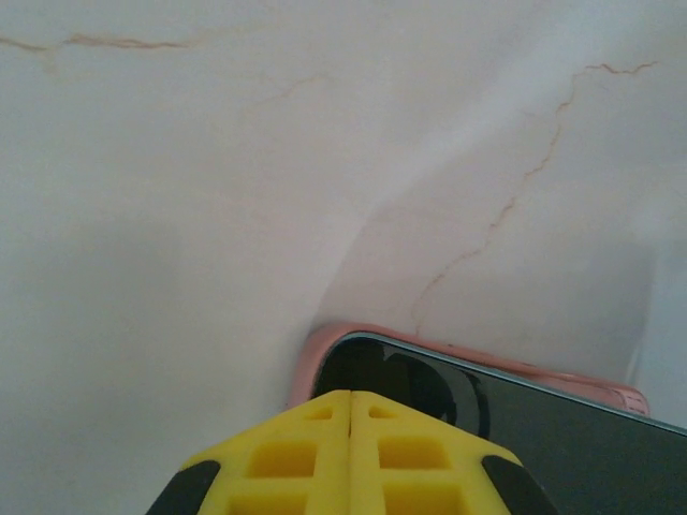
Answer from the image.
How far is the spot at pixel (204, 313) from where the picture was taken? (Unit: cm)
11
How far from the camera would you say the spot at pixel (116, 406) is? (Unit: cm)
10
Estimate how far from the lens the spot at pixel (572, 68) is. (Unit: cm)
18
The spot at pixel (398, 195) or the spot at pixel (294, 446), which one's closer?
spot at pixel (294, 446)
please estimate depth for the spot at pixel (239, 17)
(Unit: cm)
11
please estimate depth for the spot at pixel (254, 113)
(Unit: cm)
12
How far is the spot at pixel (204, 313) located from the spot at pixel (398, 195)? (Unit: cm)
7
